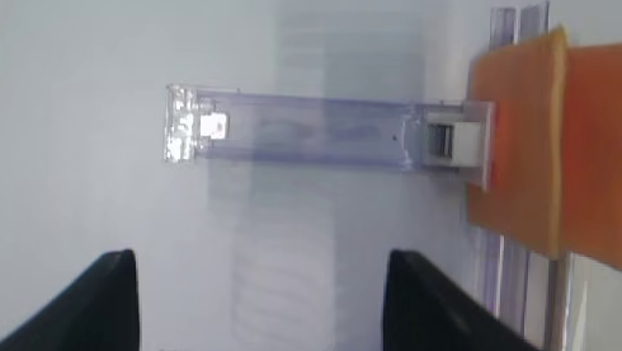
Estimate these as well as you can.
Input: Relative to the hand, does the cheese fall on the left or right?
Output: right
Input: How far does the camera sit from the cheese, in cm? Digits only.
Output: 23.2
